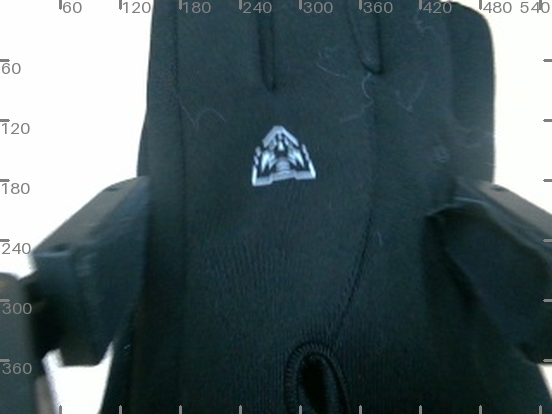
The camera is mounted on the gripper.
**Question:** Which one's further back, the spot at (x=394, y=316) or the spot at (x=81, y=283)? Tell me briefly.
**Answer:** The spot at (x=394, y=316) lies farther out.

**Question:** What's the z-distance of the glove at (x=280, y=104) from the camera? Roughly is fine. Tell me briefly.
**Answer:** The camera is 11 cm from the glove at (x=280, y=104).

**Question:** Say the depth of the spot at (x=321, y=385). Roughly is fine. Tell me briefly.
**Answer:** About 9 cm.

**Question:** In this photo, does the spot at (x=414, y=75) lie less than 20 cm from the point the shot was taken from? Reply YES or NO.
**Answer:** YES

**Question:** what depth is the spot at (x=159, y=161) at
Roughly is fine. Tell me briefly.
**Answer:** 11 cm.

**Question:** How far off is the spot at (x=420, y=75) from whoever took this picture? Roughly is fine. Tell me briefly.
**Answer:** About 12 cm.

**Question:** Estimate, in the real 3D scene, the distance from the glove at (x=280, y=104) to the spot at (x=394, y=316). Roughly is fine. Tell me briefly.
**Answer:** Looks like 7 cm.

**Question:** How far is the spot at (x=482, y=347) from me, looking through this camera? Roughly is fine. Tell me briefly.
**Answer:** It's about 10 cm away.

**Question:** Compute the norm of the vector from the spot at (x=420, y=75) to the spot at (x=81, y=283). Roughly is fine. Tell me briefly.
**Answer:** approx 11 cm

